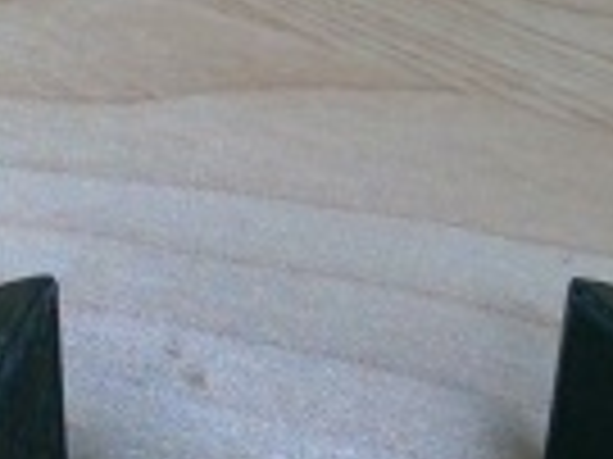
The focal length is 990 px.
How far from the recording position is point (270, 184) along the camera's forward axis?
0.436ft

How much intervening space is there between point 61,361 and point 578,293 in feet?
0.179

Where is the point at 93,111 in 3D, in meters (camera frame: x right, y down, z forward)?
(-0.030, -0.016, 0.137)

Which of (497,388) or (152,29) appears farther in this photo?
(152,29)

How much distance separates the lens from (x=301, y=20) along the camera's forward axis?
14.9cm

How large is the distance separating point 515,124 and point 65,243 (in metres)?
0.063

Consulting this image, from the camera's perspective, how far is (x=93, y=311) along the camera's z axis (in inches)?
4.76

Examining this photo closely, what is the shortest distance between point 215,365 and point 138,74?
0.047 m

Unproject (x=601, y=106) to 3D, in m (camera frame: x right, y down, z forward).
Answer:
(0.041, -0.017, 0.143)

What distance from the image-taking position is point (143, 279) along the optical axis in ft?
0.407

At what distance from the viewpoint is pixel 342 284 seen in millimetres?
125

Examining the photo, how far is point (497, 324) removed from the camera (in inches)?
4.88

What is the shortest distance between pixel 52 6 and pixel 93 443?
69mm

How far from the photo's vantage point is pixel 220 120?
13.8cm

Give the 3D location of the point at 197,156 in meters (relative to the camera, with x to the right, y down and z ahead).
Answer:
(-0.015, -0.010, 0.134)

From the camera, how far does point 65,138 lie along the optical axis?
0.442 feet

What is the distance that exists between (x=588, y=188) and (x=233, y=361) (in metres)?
0.053

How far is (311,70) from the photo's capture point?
0.144 meters
